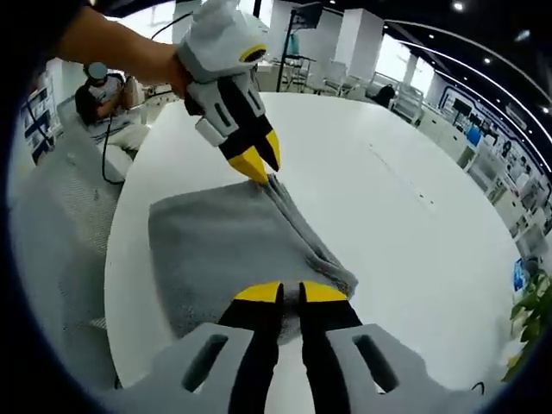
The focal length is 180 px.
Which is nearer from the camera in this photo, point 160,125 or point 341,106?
point 160,125

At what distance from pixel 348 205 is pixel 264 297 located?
22.6cm

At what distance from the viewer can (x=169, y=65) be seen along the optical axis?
0.118 m

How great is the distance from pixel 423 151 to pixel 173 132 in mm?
843

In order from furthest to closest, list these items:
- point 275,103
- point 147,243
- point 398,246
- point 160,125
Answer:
point 275,103, point 160,125, point 398,246, point 147,243

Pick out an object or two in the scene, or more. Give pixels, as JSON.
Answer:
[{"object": "towel", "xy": [224, 259]}]

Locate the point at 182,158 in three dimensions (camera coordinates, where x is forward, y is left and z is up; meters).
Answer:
(0.314, 0.204, 0.086)

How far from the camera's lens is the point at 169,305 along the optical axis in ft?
0.444

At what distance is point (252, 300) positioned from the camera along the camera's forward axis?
0.084 meters

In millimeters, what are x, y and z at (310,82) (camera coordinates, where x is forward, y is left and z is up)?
(2635, -424, 2049)

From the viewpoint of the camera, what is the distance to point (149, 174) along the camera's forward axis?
0.273 metres

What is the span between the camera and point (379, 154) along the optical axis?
16.70 inches

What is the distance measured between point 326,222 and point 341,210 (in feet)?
0.131

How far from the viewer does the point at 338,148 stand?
405 mm

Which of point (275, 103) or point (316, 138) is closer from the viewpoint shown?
point (316, 138)

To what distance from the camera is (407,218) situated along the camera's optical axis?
278 mm

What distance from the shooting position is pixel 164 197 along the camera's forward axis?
24.3 centimetres

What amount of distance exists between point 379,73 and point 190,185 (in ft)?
10.463
